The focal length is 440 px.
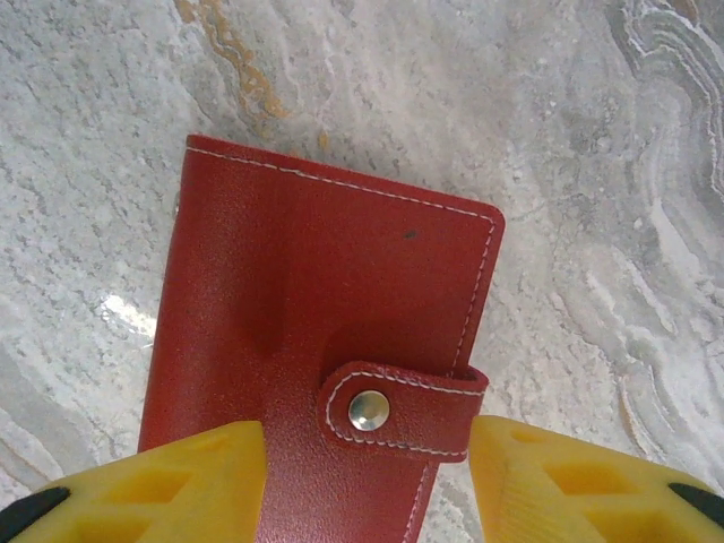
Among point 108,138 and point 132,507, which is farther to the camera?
point 108,138

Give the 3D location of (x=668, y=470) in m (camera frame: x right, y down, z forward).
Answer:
(0.047, 0.030, 0.067)

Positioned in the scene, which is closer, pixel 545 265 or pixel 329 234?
pixel 329 234

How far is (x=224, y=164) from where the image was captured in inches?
3.58

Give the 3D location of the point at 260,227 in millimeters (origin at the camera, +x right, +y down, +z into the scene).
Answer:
(-22, -9, 94)

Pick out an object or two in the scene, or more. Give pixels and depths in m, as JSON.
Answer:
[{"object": "desk", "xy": [588, 136], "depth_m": 0.115}]

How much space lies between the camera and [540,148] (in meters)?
0.12

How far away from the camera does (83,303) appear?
0.369 feet

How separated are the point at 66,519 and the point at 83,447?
73 mm

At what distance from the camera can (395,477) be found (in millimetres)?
113

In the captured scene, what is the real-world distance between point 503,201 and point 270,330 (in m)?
0.07

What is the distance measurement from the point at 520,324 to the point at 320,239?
0.208ft

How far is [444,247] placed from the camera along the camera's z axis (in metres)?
0.10

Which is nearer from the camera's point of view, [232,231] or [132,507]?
[132,507]

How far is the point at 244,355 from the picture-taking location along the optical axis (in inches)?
3.94

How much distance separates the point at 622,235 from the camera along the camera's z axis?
121 millimetres

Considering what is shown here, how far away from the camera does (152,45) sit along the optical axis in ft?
0.34

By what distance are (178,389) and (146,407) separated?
1.2 cm
